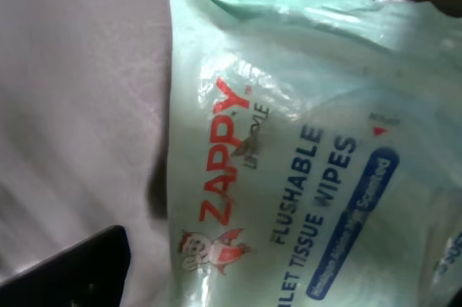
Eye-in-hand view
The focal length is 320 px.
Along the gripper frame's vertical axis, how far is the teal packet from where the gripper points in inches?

Up: 1.7 inches.

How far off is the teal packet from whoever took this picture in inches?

2.8 inches.

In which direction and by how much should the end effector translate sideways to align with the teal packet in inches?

Right: 0.9 inches.

